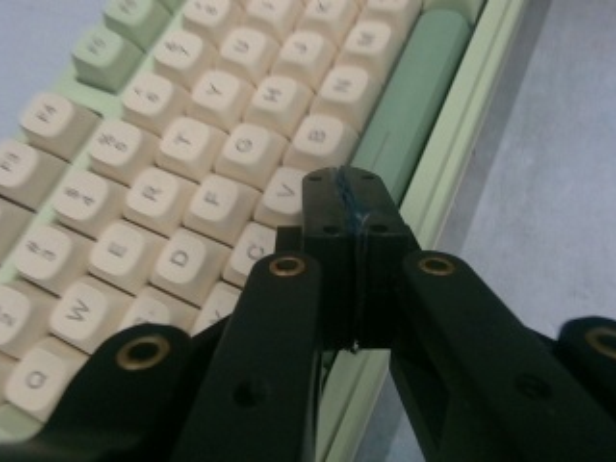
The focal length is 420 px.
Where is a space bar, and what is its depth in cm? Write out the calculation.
Pixel: (401, 122)
Edge pixels: (385, 89), (438, 111)
Span in pixels = √((438 - 385)² + (111 - 89)²) = 57 px
Physical span ≈ 1.7 cm
Distance from the camera = focal length · physical span / span in pixels = 420 · 1.7 / 57 = 12.5 cm
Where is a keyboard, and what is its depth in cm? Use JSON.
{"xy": [214, 97], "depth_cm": 13.0}
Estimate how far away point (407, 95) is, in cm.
12.2
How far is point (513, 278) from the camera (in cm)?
12.4
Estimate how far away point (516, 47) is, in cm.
15.4
